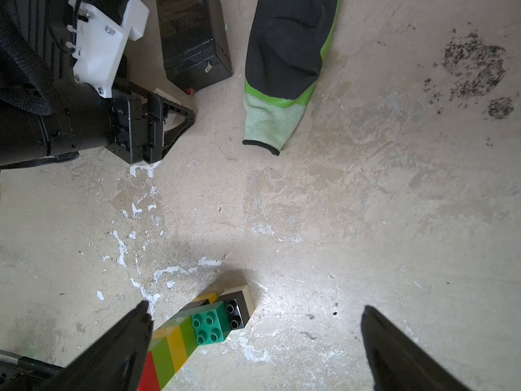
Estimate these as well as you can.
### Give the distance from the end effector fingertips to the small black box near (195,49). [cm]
The fingertips are 26.4 cm from the small black box near (195,49).

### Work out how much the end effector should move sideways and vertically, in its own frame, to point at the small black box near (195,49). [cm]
The alignment correction needed for the small black box near (195,49) in the gripper's own frame is 6.6 cm left and 11.4 cm up.

